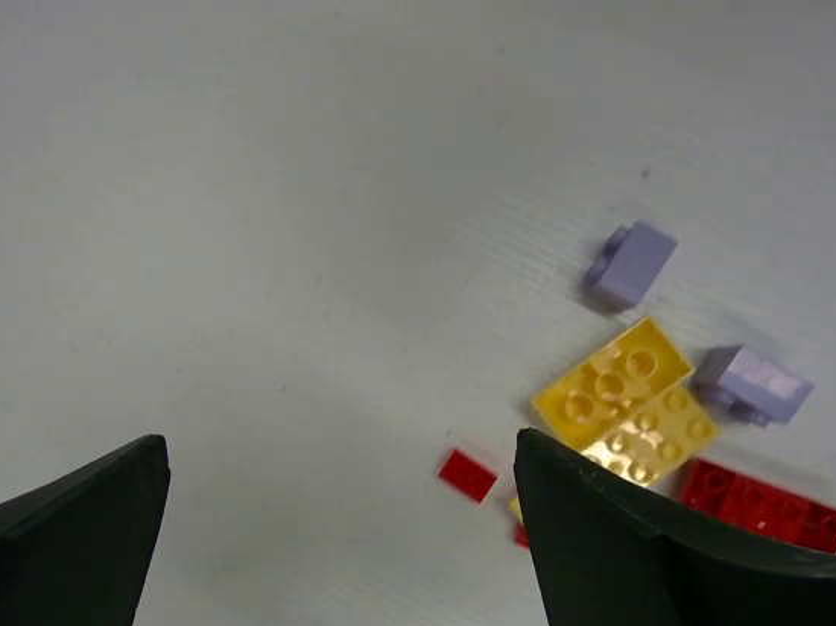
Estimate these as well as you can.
Q1. If this picture were rotated 180 degrees, would the tiny red tile at (461,471) end up to the left or right of the pale purple lego at (637,251)?
A1. right

Q2. If this photo were mirrored horizontally, which would appear on the right, the tiny red tile at (461,471) or the pale purple lego at (637,251)?
A2. the tiny red tile

